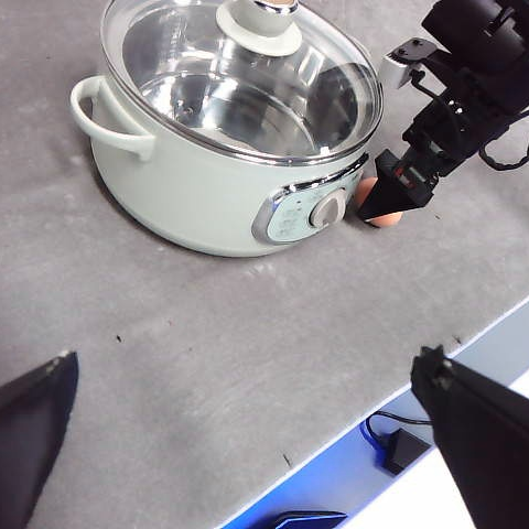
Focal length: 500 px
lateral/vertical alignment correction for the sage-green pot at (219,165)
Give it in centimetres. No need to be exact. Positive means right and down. [-2, -1]
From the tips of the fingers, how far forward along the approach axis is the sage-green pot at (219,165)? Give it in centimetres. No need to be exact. 25
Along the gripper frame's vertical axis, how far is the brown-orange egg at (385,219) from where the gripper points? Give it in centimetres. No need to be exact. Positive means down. 7
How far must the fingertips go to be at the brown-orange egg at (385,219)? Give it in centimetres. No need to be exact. 43
